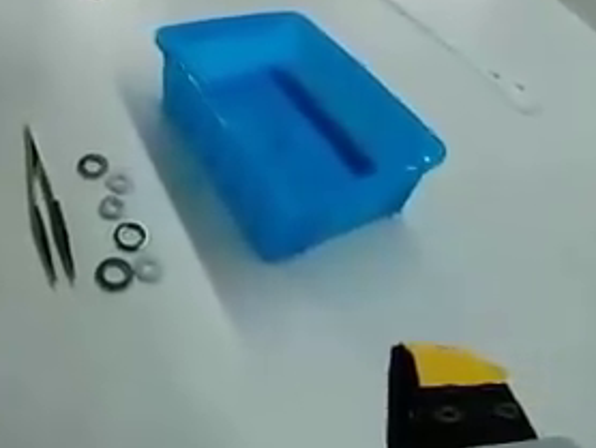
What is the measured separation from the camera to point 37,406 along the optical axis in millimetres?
163

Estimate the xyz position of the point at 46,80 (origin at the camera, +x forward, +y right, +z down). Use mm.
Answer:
(284, -184, -103)

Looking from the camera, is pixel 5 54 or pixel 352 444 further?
pixel 5 54

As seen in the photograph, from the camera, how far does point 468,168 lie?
33.9 centimetres

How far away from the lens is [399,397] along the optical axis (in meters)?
0.10

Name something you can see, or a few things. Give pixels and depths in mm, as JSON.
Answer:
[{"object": "tweezers", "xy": [43, 202], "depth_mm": 224}]

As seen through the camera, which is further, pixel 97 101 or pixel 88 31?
pixel 88 31

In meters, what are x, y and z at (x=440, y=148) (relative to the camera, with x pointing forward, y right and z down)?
(0.256, 0.085, -0.041)

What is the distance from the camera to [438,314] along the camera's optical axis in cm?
25.1

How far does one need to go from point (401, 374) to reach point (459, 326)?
0.16 meters

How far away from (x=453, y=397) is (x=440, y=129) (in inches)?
11.83

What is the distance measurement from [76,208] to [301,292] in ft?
0.43

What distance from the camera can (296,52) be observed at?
0.33m

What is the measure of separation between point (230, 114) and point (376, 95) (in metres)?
0.10

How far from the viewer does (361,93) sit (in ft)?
0.97

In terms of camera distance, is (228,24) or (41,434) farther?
(228,24)

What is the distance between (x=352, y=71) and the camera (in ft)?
0.97

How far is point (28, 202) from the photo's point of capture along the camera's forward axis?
0.727 feet
